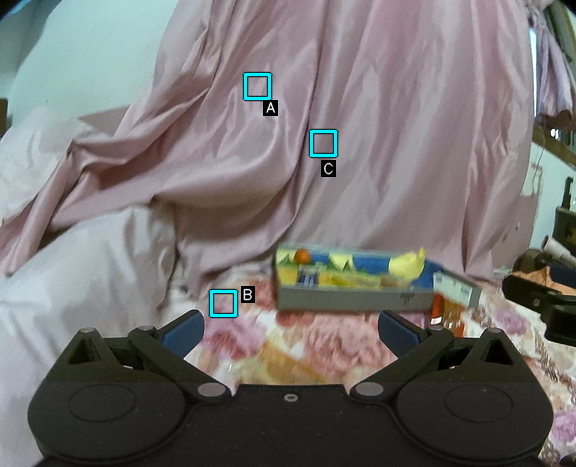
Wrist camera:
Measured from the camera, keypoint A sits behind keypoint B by 12.5 centimeters.
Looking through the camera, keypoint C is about 50.7 centimeters away.
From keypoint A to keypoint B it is 43.9 centimeters.
